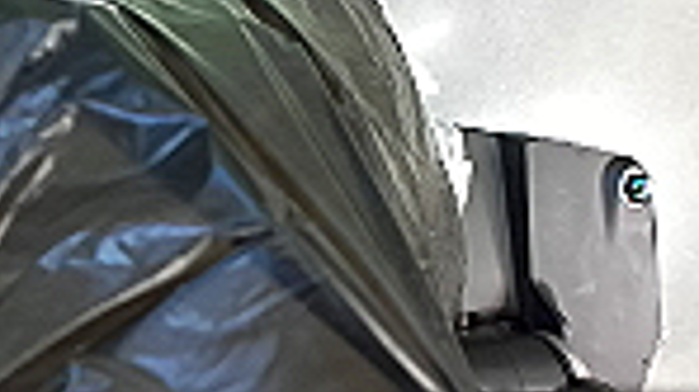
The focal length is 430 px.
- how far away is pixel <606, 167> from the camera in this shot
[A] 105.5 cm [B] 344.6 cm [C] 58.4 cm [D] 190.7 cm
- [C]
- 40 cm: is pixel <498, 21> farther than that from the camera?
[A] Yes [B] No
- [A]
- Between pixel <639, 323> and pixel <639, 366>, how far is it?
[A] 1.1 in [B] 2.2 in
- [B]
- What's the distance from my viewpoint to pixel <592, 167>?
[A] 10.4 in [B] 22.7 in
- [B]
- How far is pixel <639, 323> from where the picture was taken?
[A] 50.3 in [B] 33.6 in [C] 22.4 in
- [C]
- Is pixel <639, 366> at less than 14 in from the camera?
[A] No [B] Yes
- [A]
